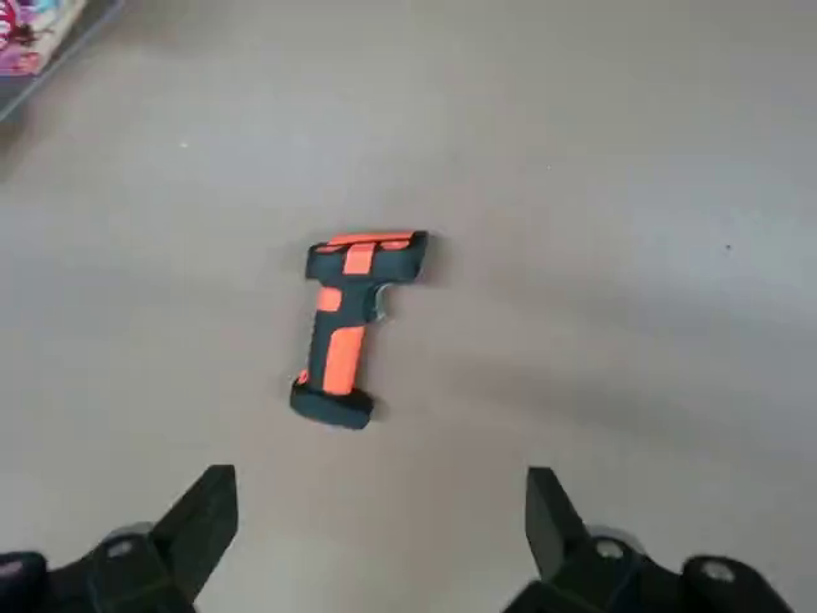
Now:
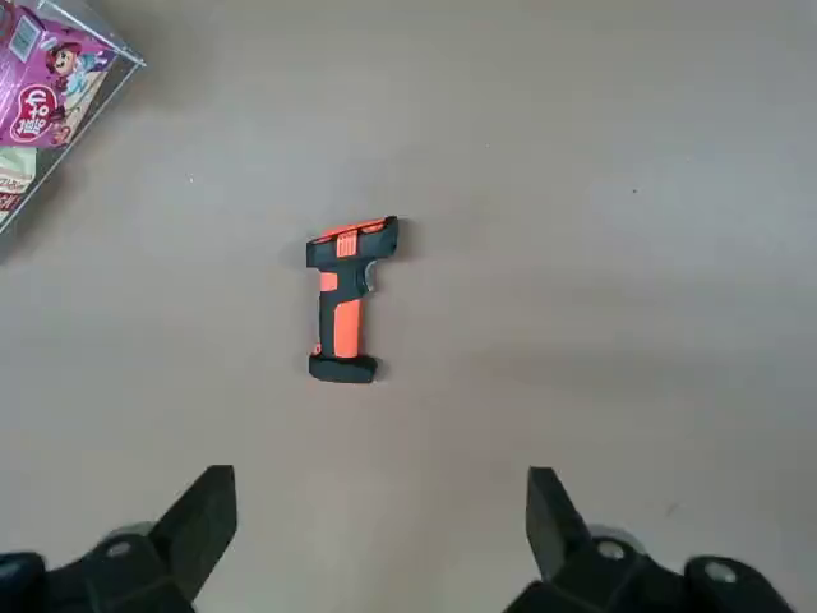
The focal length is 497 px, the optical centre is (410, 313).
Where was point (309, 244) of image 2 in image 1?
[312, 250]
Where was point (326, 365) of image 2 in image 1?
[312, 400]
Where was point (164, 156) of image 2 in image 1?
[152, 111]
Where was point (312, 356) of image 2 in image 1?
[296, 385]
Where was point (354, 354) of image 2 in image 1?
[347, 391]
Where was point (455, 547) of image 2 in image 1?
out of view
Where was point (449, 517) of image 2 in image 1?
[430, 593]
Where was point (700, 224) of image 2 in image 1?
[798, 300]
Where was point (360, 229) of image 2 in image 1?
[379, 242]
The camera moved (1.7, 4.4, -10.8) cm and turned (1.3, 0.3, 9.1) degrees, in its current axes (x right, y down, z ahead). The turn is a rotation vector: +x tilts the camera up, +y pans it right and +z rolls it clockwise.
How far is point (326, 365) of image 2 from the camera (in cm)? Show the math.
In image 1: (312, 400)
Lens distortion: small
Corrected for the turn = (312, 400) rotated by (-1.3, -0.3, -9.1) degrees = (325, 426)
Shift in y = 426 - 365 = 61 px
Pixels from centre = 426 - 313 = 113 px
Depth = (focal length × move down - pixels from centre × move ahead) / shift = (497 × 4.4 - 113 × (-10.8)) / 61 = (2186.8 - (-1220.4)) / 61 = 3407.2 / 61 = 55.9 cm
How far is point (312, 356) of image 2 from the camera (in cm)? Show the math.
In image 1: (296, 385)
Lens distortion: small
Corrected for the turn = (296, 385) rotated by (-1.3, -0.3, -9.1) degrees = (307, 414)
Shift in y = 414 - 356 = 58 px
Pixels from centre = 414 - 313 = 101 px
Depth = (focal length × move down - pixels from centre × move ahead) / shift = (497 × 4.4 - 101 × (-10.8)) / 58 = (2186.8 - (-1090.8)) / 58 = 3277.6 / 58 = 56.5 cm
